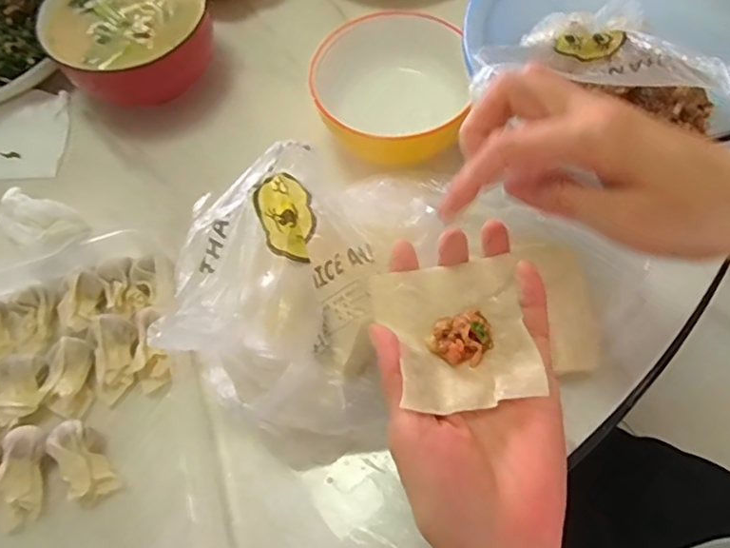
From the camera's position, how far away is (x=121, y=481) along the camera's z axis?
352 mm

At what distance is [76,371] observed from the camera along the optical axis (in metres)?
0.37

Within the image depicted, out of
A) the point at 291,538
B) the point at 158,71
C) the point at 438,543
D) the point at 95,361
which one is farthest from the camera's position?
the point at 158,71

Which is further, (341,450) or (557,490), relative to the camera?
(341,450)

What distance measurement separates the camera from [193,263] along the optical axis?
28.7cm

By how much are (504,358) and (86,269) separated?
11.45 inches

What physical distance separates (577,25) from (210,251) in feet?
1.14

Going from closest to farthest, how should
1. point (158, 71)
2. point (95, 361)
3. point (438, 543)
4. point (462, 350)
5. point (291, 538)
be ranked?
point (438, 543), point (462, 350), point (291, 538), point (95, 361), point (158, 71)

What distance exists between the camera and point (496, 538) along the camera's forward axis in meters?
0.24

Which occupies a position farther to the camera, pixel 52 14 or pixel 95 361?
pixel 52 14

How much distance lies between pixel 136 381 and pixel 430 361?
0.662 feet

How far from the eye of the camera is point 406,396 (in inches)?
10.19

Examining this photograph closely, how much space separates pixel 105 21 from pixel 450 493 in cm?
42.6

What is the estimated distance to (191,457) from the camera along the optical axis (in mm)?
361

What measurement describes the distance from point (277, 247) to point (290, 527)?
0.541 feet

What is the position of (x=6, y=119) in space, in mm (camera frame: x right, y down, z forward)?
(-291, -126, 488)

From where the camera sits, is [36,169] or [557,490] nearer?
[557,490]

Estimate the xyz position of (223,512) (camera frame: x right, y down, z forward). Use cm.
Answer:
(-8.3, 14.1, 34.6)

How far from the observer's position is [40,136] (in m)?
0.48

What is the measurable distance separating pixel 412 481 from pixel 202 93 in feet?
1.25

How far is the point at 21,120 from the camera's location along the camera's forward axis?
1.597ft

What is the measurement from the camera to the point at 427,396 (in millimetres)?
266

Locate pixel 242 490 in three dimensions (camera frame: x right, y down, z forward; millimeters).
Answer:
(-72, 129, 349)
